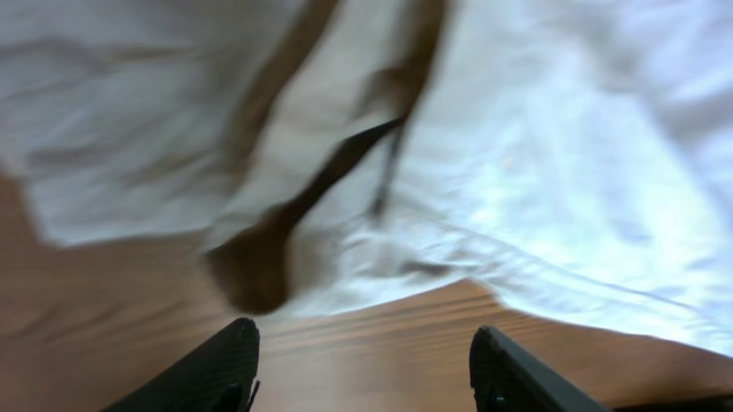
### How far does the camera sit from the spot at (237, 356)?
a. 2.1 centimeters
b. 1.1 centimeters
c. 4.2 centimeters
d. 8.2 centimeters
d

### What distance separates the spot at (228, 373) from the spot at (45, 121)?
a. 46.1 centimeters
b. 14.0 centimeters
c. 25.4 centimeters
b

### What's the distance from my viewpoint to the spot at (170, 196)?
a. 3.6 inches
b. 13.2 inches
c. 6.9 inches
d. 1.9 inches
c

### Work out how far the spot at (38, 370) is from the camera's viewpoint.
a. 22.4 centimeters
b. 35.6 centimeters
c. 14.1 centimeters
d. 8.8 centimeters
a

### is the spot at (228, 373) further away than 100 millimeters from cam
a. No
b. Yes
a

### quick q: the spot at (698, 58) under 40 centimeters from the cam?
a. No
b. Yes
b

